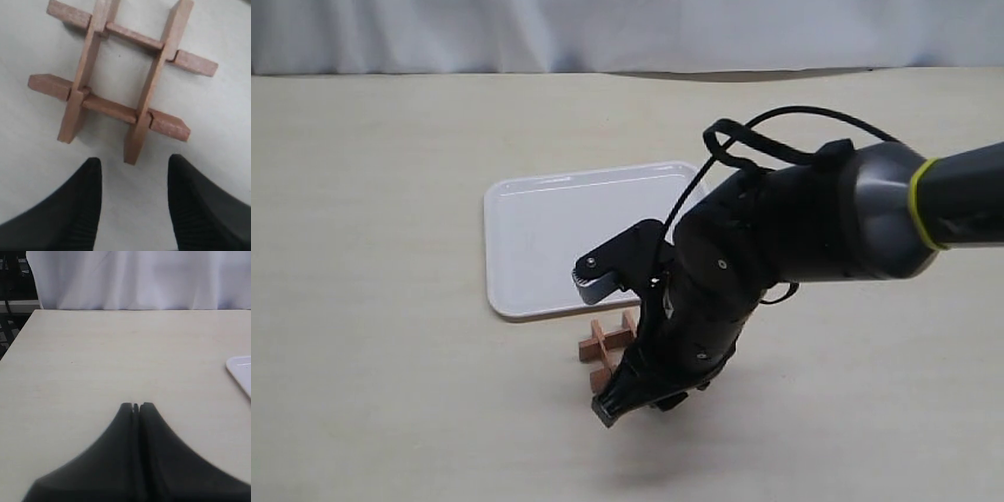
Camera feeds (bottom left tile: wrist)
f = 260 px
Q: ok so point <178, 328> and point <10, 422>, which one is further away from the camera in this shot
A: Point <178, 328> is the farther one.
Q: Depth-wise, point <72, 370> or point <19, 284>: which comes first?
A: point <72, 370>
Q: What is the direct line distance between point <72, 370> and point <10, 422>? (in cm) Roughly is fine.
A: Looks like 13 cm.
